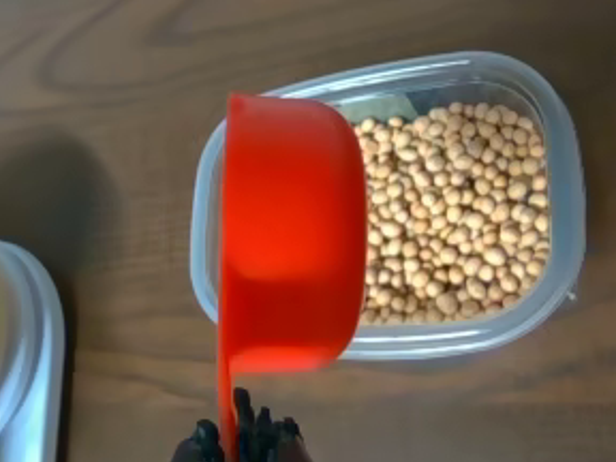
Operator: How far away does the beans located at [463, 212] sit from the point where this was shot in cm? Roughly is fine.
Robot: About 29 cm.
Operator: Where along the depth axis is point [110, 112], counting from the camera in cm? Roughly is fine.
Robot: About 46 cm.
Operator: From the viewpoint of this shot, is point [576, 366] under 22 cm away?
Robot: No.
